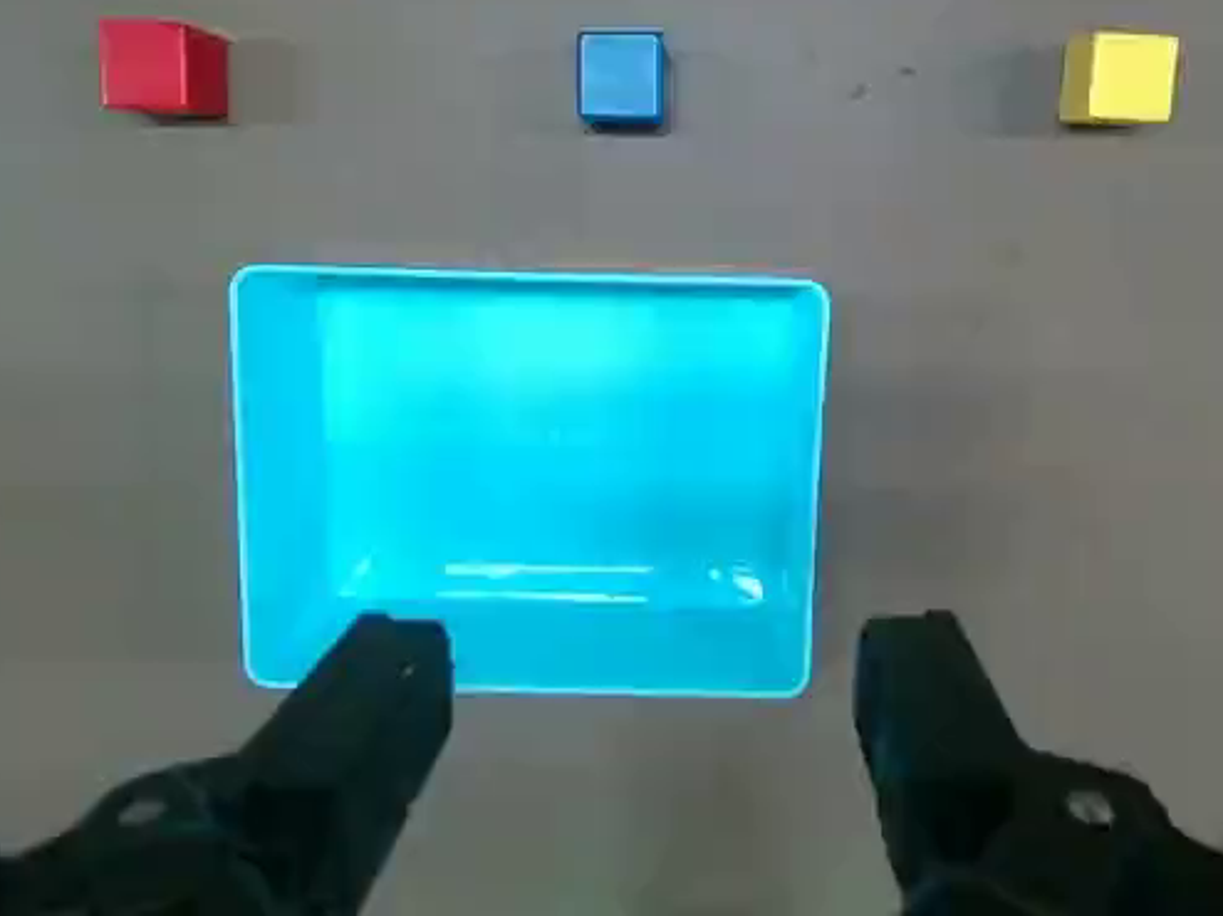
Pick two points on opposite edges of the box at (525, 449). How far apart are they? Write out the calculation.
Real span ≈ 25.2 cm
Opposite edges: (520, 695), (530, 274)
Span in pixels = √((530 - 520)² + (695 - 274)²) = 421 px
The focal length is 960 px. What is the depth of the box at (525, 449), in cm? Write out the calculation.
Depth = focal length × real span / span in pixels = 960 × 25.2 / 421 = 57.5 cm
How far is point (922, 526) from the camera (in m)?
0.64
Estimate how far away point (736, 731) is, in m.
0.66
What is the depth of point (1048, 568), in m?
0.65
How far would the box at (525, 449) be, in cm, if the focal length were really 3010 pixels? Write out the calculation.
Depth = focal length × real span / span in pixels = 3010 × 25.2 / 421 = 180.2 cm
